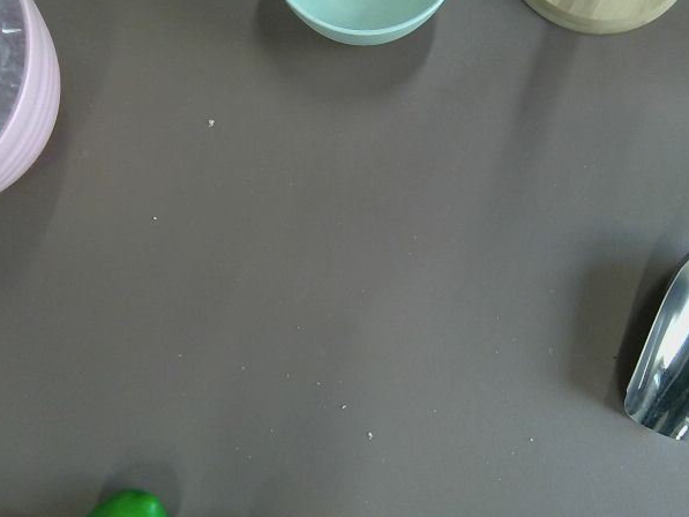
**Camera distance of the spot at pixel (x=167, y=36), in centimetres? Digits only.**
40.7

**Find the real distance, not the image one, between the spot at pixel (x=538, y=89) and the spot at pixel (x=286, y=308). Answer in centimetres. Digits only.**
24.8

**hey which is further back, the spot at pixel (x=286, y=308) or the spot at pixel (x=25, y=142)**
spot at pixel (x=286, y=308)

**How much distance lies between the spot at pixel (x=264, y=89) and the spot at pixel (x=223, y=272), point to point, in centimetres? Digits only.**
14.1

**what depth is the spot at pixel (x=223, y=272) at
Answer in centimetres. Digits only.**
39.2

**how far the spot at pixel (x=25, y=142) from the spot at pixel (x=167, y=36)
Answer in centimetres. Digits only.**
13.8

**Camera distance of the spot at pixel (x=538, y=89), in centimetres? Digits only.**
39.5

